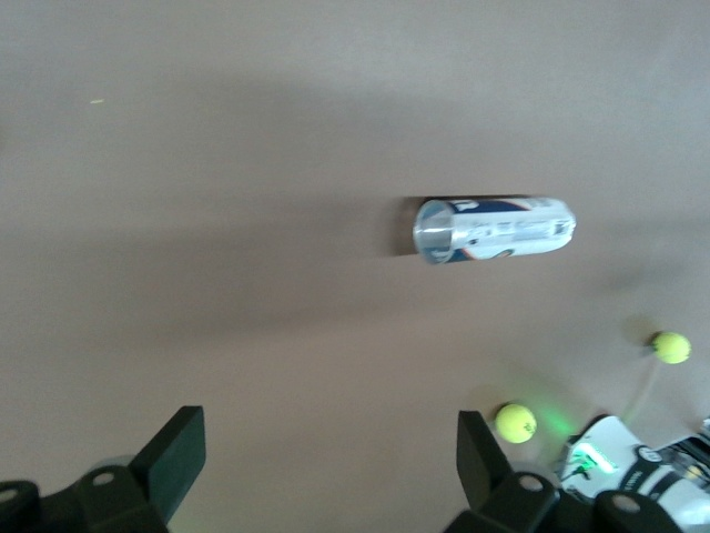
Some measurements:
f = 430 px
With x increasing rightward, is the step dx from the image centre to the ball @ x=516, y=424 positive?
yes
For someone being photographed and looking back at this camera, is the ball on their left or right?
left
